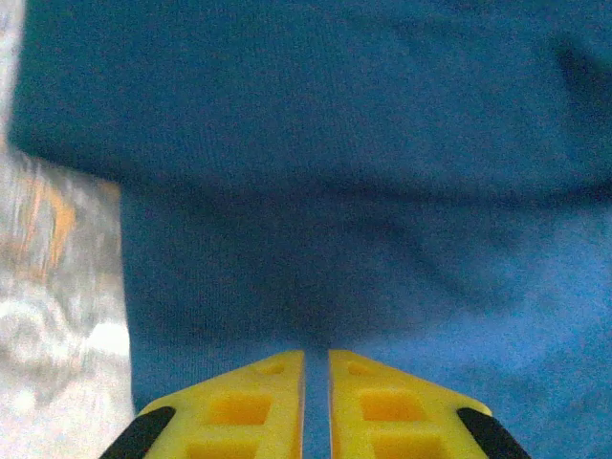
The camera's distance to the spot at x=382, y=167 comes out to 0.107 m.
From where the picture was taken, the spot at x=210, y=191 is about 0.100 m away.
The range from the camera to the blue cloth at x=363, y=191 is 0.109 m.
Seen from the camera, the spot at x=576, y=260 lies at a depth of 0.134 m.
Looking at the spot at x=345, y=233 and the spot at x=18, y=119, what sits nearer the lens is the spot at x=18, y=119.
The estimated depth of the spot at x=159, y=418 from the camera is 0.061 m.
